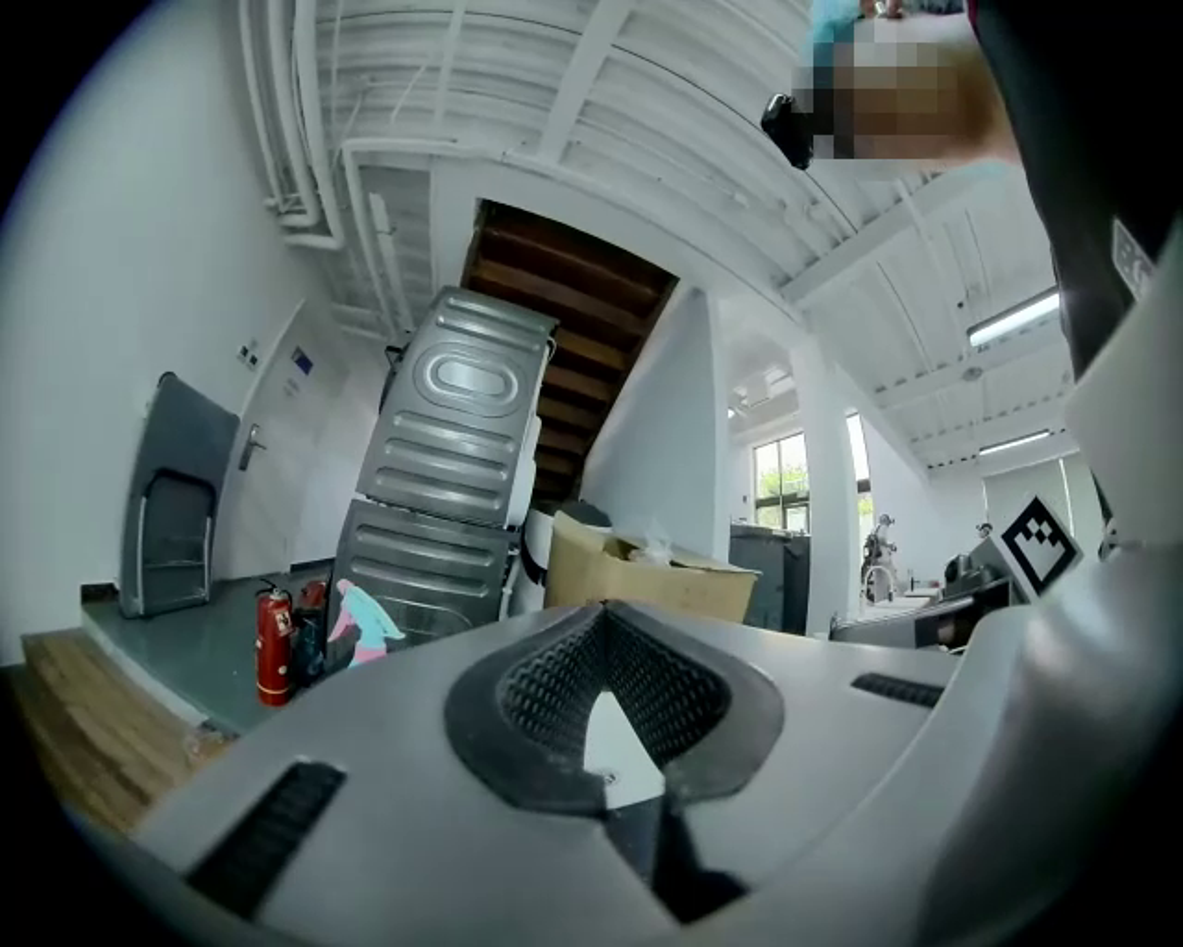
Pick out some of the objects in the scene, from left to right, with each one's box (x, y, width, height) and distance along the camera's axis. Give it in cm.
gray metal washing machine: [335, 289, 221, 358], 78.5 cm
wooden staircase: [464, 202, 213, 299], 167.6 cm
cardboard box: [545, 512, 211, 111], 72.9 cm
dark gray cabinet: [730, 525, 80, 109], 129.9 cm

